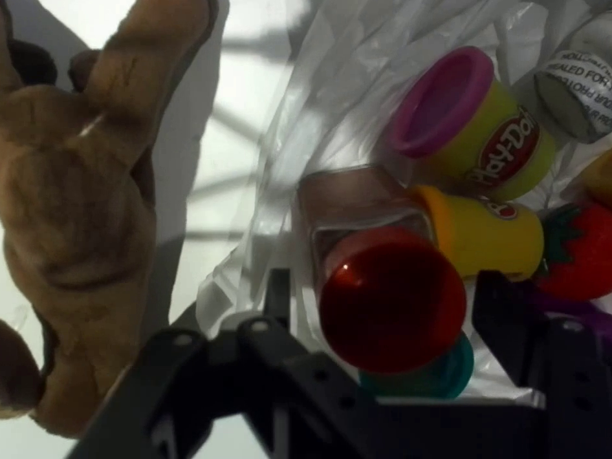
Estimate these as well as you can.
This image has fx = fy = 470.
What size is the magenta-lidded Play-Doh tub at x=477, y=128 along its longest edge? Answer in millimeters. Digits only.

68

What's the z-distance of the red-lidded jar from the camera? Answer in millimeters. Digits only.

142

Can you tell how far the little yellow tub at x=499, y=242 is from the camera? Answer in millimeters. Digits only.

203

